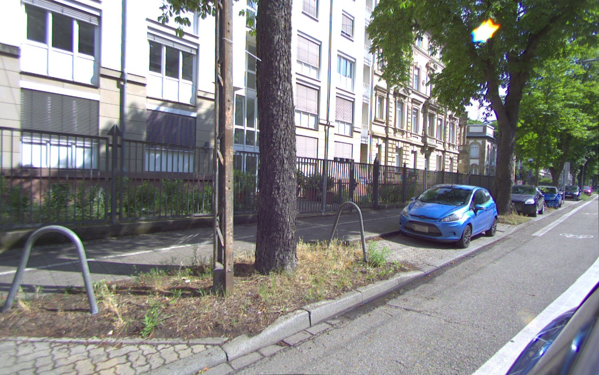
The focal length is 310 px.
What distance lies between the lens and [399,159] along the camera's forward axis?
2733 centimetres

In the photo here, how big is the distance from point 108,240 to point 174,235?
125 centimetres

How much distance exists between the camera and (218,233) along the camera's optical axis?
23.3 ft

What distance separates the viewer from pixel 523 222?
37.0 ft

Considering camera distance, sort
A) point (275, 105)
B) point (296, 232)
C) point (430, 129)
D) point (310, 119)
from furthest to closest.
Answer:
point (430, 129), point (310, 119), point (296, 232), point (275, 105)

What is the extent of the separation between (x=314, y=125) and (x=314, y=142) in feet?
3.39

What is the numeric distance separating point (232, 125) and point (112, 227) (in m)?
4.53

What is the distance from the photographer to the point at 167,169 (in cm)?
733

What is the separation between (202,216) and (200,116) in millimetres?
6597

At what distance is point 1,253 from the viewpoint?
5053 mm

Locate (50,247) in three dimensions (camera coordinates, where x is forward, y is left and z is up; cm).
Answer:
(544, 431, -108)

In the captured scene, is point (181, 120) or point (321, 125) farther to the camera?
point (321, 125)

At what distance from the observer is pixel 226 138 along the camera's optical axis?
343 cm

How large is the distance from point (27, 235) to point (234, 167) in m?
4.61

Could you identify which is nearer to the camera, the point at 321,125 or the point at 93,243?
the point at 93,243

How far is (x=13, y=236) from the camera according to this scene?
5.35 m

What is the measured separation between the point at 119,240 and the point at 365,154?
19.9m

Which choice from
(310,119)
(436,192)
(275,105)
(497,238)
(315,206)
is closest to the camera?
(275,105)

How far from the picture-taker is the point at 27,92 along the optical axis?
10002 mm

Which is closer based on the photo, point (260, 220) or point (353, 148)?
point (260, 220)

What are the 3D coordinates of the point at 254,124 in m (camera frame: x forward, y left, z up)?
(16.89, 2.23, 3.11)

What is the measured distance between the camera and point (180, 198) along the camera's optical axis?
11262 mm

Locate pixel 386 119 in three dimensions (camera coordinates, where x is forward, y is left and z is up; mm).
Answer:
(25111, -7383, 5009)
